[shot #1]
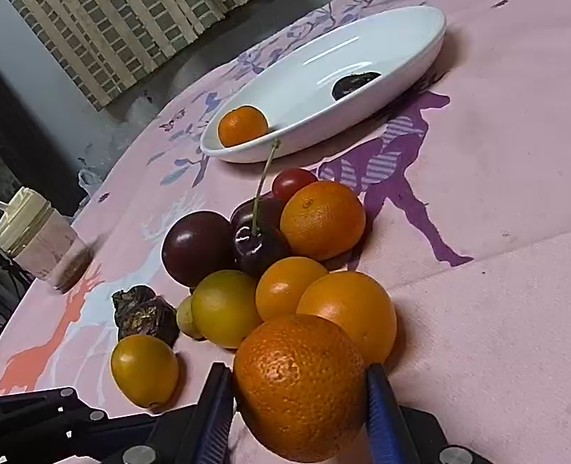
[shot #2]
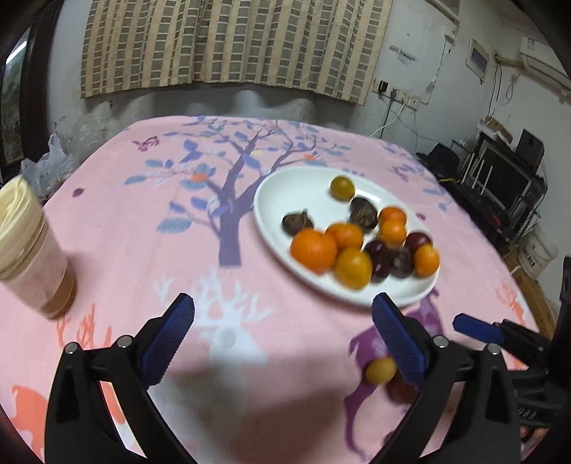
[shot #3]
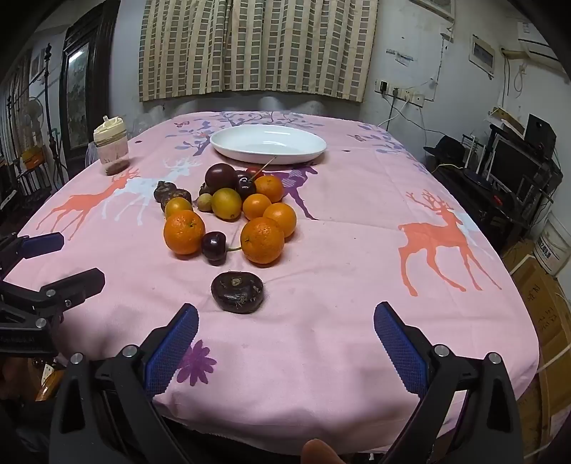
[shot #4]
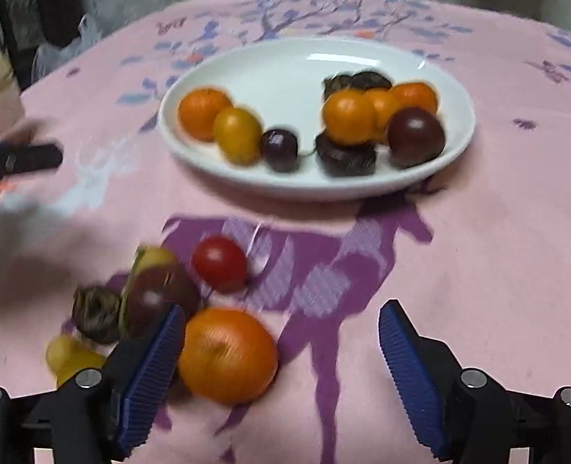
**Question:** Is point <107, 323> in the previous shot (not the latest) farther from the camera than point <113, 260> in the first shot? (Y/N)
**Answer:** N

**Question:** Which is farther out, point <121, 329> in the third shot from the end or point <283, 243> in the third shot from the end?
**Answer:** point <283, 243> in the third shot from the end

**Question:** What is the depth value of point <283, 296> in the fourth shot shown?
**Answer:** ~0.189 meters

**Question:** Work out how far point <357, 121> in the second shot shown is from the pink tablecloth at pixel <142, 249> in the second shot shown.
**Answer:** ~1.177 meters

